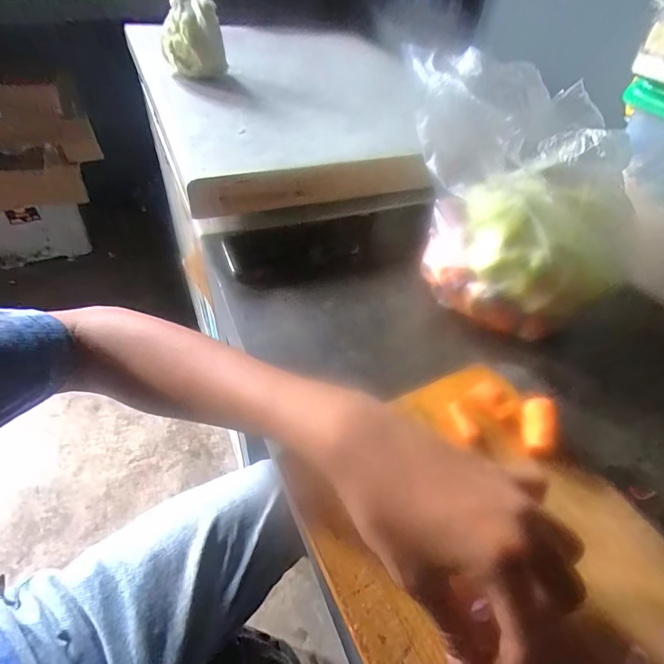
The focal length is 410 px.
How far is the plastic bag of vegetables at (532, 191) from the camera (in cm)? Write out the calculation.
Edge pixels: (521, 61), (521, 337)
Actual size: about 25.5 cm
Size in the image = 337 - 61 = 276 px
Distance from the camera = focal length * actual size / size in the image = 410 * 25.5 / 276 = 37.9 cm
